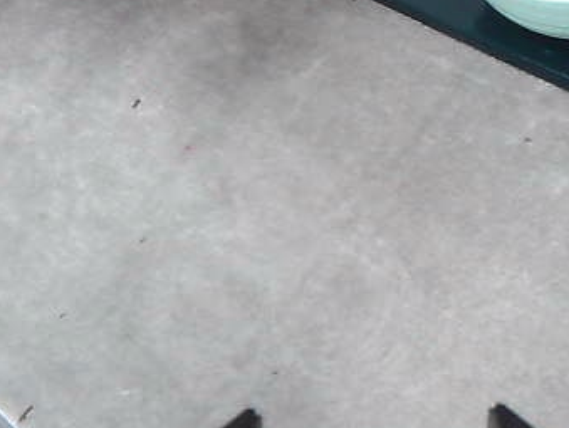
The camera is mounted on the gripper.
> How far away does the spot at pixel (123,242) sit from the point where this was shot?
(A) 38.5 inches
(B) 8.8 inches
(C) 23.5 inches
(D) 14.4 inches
D
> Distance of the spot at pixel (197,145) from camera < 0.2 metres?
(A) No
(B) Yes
A
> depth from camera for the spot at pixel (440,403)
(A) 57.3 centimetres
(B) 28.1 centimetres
B
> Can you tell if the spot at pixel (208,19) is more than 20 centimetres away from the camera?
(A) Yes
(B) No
A
